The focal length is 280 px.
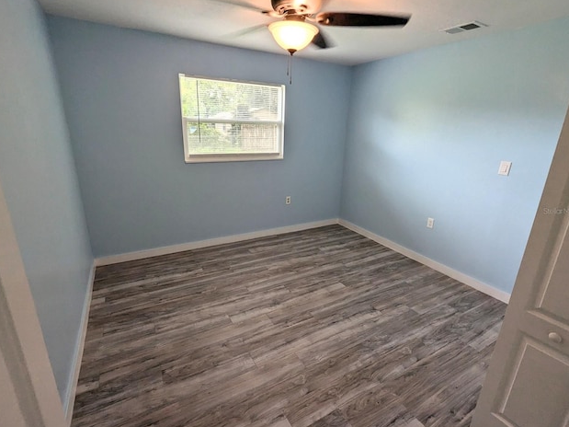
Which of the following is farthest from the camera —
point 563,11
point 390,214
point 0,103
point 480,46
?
point 390,214

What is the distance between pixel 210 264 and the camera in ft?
10.3

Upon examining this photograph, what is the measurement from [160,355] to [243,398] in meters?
0.68

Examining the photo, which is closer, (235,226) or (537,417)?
(537,417)

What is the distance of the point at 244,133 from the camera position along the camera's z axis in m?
3.45

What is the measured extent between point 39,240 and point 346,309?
7.14ft

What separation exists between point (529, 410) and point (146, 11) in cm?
337

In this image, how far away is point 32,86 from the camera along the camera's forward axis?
1633 mm

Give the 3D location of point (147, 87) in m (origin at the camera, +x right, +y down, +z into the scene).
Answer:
(-1.38, -1.27, 2.80)

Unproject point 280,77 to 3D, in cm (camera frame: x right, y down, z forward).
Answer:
(-4, -169, 346)

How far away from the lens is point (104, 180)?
2.84 m

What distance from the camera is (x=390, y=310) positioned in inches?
96.7

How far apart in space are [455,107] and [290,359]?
280 centimetres

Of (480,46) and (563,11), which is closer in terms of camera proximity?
(563,11)

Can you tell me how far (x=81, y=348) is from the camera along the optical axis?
1.91 m

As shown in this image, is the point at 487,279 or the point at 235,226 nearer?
the point at 487,279

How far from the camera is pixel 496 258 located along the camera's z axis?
266 cm

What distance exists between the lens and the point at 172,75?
2867mm

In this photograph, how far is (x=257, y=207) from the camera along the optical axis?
3.80m

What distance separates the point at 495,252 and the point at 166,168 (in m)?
3.46

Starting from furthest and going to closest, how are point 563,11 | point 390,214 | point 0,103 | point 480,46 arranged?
point 390,214, point 480,46, point 563,11, point 0,103

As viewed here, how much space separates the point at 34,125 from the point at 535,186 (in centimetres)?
358

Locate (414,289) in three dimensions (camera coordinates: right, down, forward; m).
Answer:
(1.29, 0.75, 2.79)
